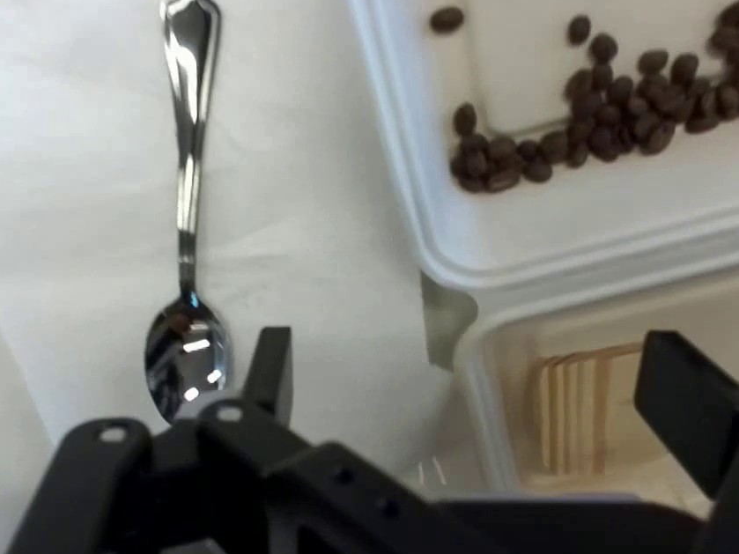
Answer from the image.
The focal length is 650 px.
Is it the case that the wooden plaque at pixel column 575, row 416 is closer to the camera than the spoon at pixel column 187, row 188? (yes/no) no
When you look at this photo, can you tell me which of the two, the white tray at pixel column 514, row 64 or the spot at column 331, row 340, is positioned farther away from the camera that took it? the spot at column 331, row 340
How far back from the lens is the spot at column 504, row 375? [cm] 28.8 cm
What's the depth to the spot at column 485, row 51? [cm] 23.6 cm
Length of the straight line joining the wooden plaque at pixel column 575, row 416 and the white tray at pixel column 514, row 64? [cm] 15.8 cm
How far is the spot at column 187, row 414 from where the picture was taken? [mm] 275 mm
